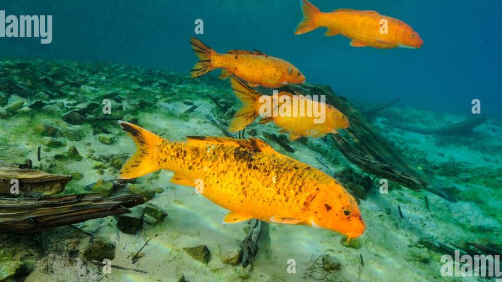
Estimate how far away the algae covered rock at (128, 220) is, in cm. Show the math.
Edge pixels: (116, 221), (144, 221)
Actual size ≈ 26.6 cm
Size in the image = 144 - 116 = 28 px
Focal length ≈ 270 px
Distance = focal length × actual size / size in the image = 270 × 26.6 / 28 = 256.5 cm
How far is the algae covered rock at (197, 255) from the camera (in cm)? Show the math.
Edge pixels: (183, 247), (209, 261)
Actual size ≈ 27.6 cm
Size in the image = √((209 - 183)² + (261 - 247)²) = 30 px
Distance = focal length × actual size / size in the image = 270 × 27.6 / 30 = 248.4 cm
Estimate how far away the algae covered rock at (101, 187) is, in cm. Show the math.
Edge pixels: (91, 188), (114, 188)
Actual size ≈ 24.6 cm
Size in the image = 114 - 91 = 23 px
Distance = focal length × actual size / size in the image = 270 × 24.6 / 23 = 288.8 cm
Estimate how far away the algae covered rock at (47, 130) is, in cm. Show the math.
Edge pixels: (33, 128), (58, 130)
Actual size ≈ 34.6 cm
Size in the image = √((58 - 33)² + (130 - 128)²) = 25 px
Distance = focal length × actual size / size in the image = 270 × 34.6 / 25 = 373.7 cm
